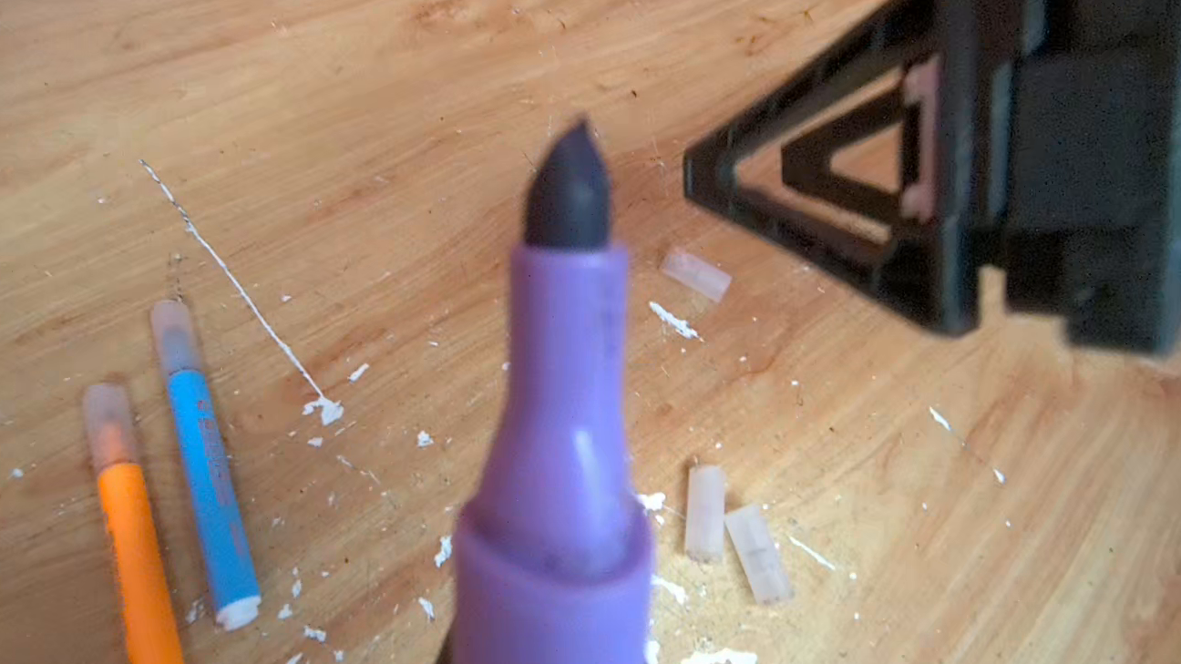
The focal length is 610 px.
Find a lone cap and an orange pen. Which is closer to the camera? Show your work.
Lone cap: at (696, 276), depth ~ 32.3 cm
Orange pen: at (138, 563), depth ~ 22.3 cm
Depths: 22.3 < 32.3
Closer: orange pen
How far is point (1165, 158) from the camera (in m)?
0.091
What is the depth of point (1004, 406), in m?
0.317
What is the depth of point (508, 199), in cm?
34.8
